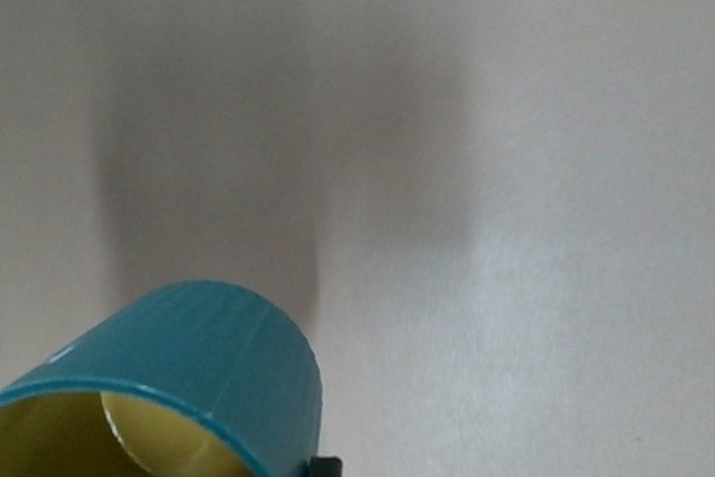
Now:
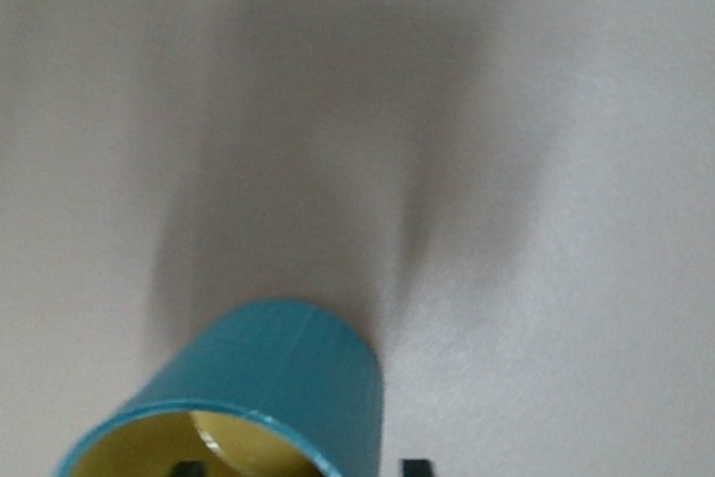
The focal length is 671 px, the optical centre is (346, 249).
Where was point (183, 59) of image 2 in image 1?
[23, 338]
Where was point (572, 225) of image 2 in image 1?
[370, 390]
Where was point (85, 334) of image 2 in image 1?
out of view
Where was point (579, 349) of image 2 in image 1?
out of view
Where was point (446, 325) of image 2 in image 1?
out of view
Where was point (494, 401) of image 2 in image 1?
out of view
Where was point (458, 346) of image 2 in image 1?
out of view
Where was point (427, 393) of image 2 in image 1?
out of view
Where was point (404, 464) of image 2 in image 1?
on the gripper
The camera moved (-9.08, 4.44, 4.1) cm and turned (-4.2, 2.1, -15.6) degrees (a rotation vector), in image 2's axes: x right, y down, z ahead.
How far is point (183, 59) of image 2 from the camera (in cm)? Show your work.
Same point in image 1: (23, 338)
Lens distortion: small
Corrected for the turn = (23, 338) rotated by (4.2, -2.1, 15.6) degrees = (-12, 195)
Parallax in x = -12 - 183 = -195 px
Pixels from centre = -12 - 346 = -358 px
Depth = (focal length × move right - pixels from centre × move ahead) / parallax = (671 × (-9.08) - (-358) × 4.1) / (-195) = (-6092.68 - (-1467.8)) / (-195) = -4624.88 / (-195) = 23.7 cm
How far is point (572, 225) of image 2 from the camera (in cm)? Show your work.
Same point in image 1: (370, 390)
Lens distortion: small
Corrected for the turn = (370, 390) rotated by (4.2, -2.1, 15.6) degrees = (314, 338)
Parallax in x = 314 - 572 = -258 px
Pixels from centre = 314 - 346 = -32 px
Depth = (focal length × move right - pixels from centre × move ahead) / parallax = (671 × (-9.08) - (-32) × 4.1) / (-258) = (-6092.68 - (-131.2)) / (-258) = -5961.48 / (-258) = 23.1 cm
